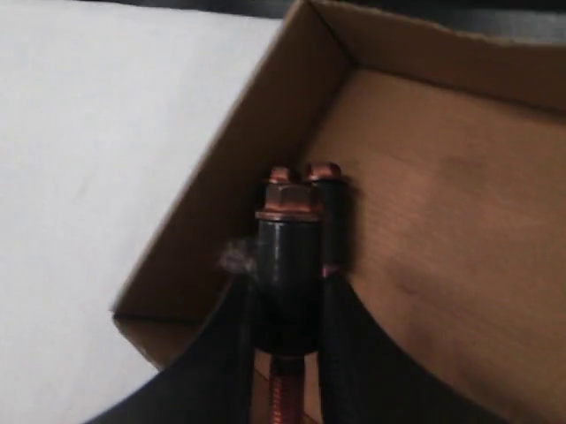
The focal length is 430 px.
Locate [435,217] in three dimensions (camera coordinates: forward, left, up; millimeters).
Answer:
(176, -60, -10)

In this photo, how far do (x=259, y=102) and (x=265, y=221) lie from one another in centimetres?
8.9

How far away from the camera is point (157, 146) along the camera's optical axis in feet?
0.91

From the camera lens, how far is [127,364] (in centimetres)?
22.5

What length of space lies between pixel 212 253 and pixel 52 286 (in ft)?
0.45

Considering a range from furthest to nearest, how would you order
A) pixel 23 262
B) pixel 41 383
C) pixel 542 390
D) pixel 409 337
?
1. pixel 23 262
2. pixel 41 383
3. pixel 409 337
4. pixel 542 390

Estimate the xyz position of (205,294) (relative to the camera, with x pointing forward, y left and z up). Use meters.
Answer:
(0.209, 0.039, -0.048)

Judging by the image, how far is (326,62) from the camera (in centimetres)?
20.9

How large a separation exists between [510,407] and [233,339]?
110 mm

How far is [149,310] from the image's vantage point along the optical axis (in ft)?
0.61

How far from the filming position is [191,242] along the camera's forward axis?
7.50 inches

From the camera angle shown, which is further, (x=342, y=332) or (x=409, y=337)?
(x=409, y=337)

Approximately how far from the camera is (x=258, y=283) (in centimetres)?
10.9

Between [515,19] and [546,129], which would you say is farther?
[515,19]

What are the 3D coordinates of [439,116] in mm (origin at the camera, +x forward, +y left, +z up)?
(191, -67, 34)

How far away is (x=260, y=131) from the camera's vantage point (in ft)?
0.64

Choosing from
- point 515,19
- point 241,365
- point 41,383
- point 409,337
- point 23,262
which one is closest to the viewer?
point 241,365

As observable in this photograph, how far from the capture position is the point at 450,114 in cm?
18.9

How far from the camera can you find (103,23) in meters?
0.37

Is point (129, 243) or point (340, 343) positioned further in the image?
point (129, 243)

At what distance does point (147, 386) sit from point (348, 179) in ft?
0.48

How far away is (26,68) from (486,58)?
40.4 cm
